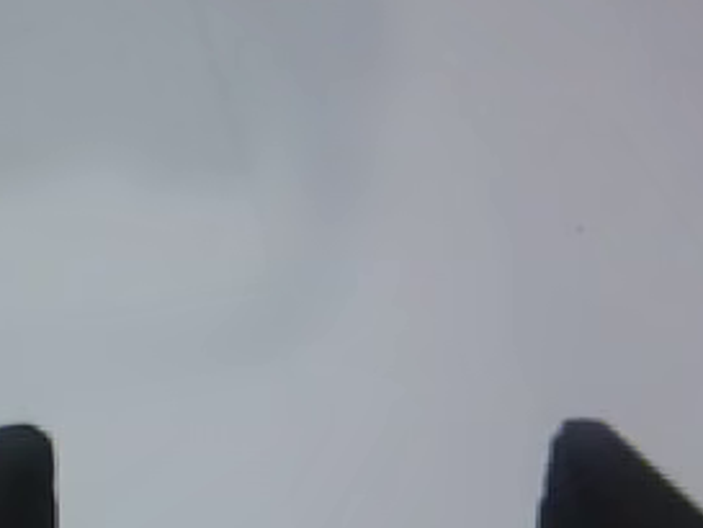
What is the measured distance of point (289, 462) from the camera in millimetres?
268

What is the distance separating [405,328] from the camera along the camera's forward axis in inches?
10.25

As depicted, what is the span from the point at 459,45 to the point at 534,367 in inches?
2.62

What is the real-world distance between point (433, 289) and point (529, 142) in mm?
35

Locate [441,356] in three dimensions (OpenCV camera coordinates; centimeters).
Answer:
(1.8, 1.9, 26.1)

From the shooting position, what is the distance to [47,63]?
0.25 m

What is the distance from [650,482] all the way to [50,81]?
0.18m

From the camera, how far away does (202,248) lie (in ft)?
0.85

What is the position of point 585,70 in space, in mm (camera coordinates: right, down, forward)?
(45, -38, 247)

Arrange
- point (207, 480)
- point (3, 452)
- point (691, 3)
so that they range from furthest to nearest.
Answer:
point (207, 480)
point (691, 3)
point (3, 452)

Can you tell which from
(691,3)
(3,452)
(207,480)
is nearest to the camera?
(3,452)

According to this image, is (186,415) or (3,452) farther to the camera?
(186,415)

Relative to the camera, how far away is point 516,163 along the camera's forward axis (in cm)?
25.2

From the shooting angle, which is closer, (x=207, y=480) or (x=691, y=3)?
(x=691, y=3)

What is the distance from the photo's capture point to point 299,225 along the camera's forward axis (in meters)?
0.26

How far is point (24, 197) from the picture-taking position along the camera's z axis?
26.0cm

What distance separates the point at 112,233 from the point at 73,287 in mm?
14

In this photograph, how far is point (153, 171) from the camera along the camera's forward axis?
257 millimetres

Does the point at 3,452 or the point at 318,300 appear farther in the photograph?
the point at 318,300

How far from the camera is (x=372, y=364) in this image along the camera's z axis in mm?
262

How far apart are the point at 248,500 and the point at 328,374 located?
0.107ft

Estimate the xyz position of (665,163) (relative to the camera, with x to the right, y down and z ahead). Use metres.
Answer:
(0.061, -0.020, 0.250)

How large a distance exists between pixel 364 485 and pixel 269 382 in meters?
0.03
